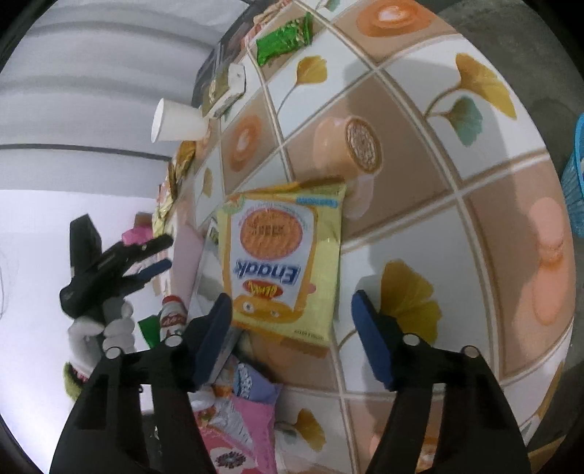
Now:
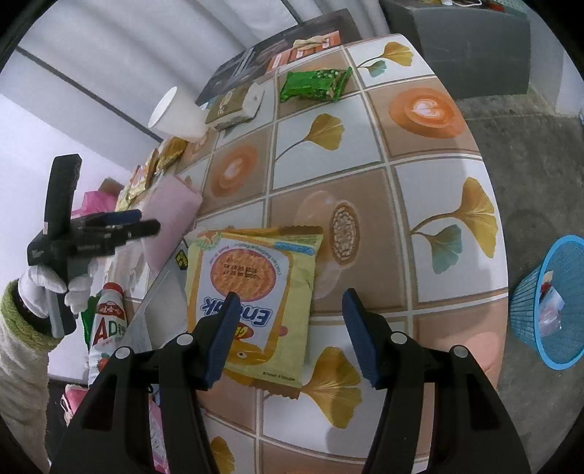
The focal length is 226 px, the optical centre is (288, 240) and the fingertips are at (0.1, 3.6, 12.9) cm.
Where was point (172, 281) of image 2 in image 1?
[210, 258]
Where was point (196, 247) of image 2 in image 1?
[224, 213]
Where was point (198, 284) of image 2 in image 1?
[229, 248]
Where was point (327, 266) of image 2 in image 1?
[358, 181]
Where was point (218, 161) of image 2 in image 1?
[228, 142]
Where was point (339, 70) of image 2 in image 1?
[299, 18]
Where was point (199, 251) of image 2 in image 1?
[227, 216]
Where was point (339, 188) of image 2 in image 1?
[342, 108]
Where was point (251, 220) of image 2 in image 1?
[273, 173]
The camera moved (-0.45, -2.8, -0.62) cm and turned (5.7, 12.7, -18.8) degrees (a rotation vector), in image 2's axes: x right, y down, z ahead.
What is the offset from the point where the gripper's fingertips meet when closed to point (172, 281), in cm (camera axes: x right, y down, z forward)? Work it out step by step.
Same point in image 1: (210, 258)
Lens distortion: too large to triangulate
Depth by eye ≈ 18.3 cm
Right of the camera ≈ -10.6 cm
Down from the camera ≈ 3.7 cm
From the fingertips = (right, down, depth) - fingertips = (-10.6, 3.7, 18.3) - (0.1, 3.6, 12.9) = (-10.7, 0.1, 5.4) cm
Would closing now pinch that exact spot? no
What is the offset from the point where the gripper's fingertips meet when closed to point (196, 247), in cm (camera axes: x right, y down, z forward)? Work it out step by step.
Same point in image 1: (224, 213)
Lens distortion: small
Corrected for the turn = (224, 213) rotated by (-5.7, -12.7, 18.8) degrees = (177, 205)
Shift in y = 205 - 247 = -42 px
Pixels from centre = 205 - 240 = -35 px
Depth = (focal length · move down - pixels from centre · move ahead) / shift = (226 · (-2.8) - (-35) · (-0.62)) / (-42) = (-632.8 - 21.7) / (-42) = -654.5 / (-42) = 15.6 cm
Right of the camera ≈ -6.8 cm
Down from the camera ≈ 0.5 cm
From the fingertips = (right, down, depth) - fingertips = (-6.8, 0.5, 15.6) - (0.1, 3.6, 12.9) = (-6.9, -3.1, 2.7) cm
Would closing now pinch that exact spot? no
